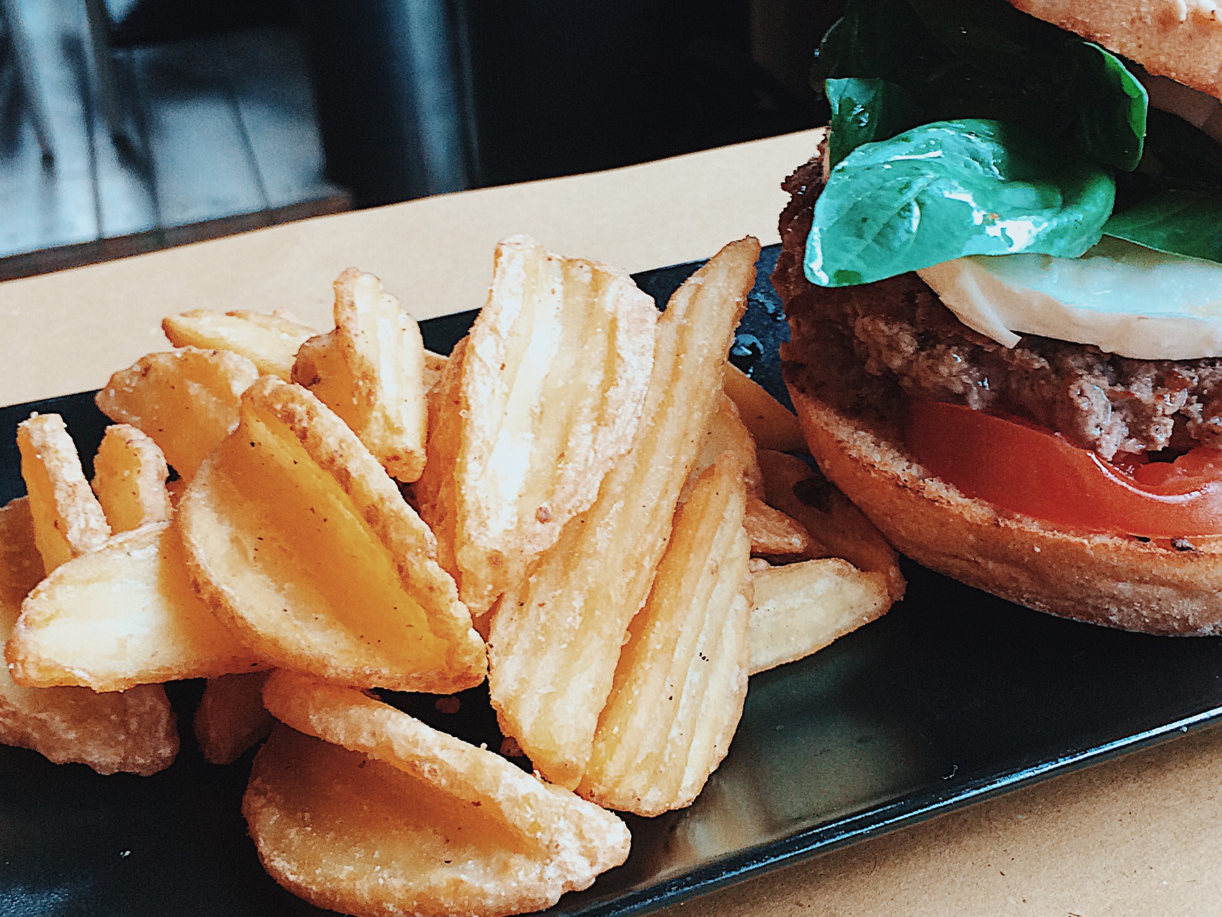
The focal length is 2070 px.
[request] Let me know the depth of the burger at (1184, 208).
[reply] around 12.4 in
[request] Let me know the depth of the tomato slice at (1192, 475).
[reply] around 12.3 in
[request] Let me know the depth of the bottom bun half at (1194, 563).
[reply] around 12.0 in
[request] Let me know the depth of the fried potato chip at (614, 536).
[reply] around 11.3 in
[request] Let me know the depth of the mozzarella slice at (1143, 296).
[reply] around 12.2 in
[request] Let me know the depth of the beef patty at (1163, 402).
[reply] around 12.2 in
